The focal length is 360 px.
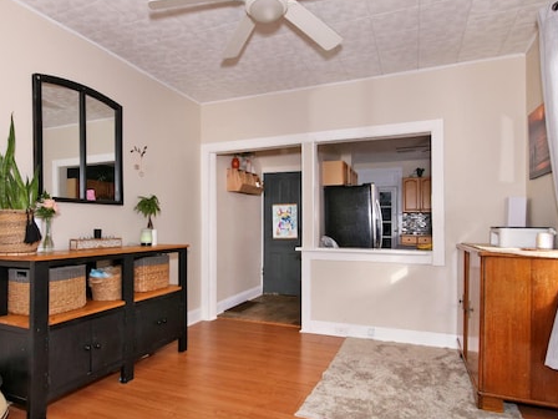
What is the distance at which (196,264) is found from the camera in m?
4.17

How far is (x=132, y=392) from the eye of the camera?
232cm

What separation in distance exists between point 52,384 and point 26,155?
1464mm

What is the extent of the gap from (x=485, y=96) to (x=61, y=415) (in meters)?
4.09

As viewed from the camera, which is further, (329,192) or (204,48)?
(329,192)

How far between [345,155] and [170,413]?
4917mm

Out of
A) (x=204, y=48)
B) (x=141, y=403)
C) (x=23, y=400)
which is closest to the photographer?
(x=23, y=400)

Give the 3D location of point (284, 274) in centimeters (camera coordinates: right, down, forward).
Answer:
(6, 108, 596)

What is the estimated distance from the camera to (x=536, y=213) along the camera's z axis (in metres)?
3.07

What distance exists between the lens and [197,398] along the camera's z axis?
2.28m

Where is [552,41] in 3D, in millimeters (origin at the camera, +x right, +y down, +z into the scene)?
(1589, -980, 2416)

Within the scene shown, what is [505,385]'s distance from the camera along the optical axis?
2.26m

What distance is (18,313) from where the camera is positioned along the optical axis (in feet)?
6.56

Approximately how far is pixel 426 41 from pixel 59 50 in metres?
2.83

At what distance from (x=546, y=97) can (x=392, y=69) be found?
1474mm

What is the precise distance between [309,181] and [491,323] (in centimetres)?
217

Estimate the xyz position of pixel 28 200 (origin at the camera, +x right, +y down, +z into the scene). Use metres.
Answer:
(-1.53, -0.06, 2.05)

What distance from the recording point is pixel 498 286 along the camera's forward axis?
7.49 feet

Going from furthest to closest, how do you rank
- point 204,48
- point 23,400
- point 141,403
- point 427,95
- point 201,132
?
1. point 201,132
2. point 427,95
3. point 204,48
4. point 141,403
5. point 23,400

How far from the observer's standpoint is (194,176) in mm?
4208

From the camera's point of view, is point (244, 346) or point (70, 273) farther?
point (244, 346)

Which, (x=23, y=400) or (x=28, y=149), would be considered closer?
(x=23, y=400)

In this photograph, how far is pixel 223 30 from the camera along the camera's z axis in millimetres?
2764
